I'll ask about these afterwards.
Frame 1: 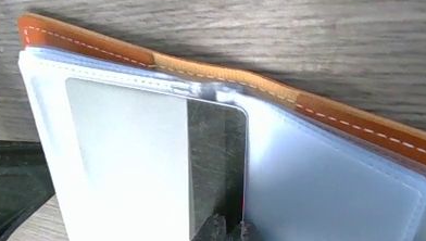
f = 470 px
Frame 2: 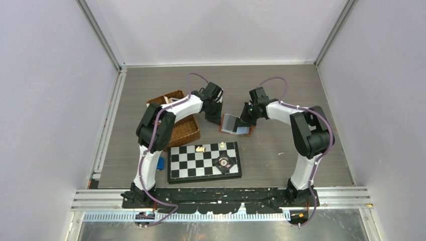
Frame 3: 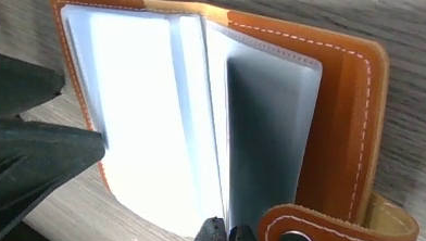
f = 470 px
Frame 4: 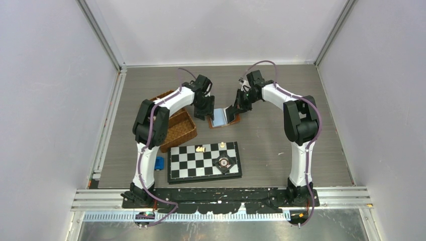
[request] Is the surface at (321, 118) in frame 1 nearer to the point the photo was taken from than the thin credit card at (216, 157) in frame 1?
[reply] yes
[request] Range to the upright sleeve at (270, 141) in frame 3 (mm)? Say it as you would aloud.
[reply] one hundred forty-nine millimetres
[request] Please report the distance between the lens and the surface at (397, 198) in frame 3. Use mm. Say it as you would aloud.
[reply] one hundred forty-three millimetres
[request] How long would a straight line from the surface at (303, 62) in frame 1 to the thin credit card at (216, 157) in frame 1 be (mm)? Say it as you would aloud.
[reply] thirty-seven millimetres
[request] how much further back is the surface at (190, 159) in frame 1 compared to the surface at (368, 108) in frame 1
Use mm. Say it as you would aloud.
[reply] twenty-nine millimetres
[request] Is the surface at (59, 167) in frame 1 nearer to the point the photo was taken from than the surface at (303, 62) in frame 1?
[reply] no
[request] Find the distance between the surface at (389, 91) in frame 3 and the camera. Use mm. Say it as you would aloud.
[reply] one hundred thirty-three millimetres
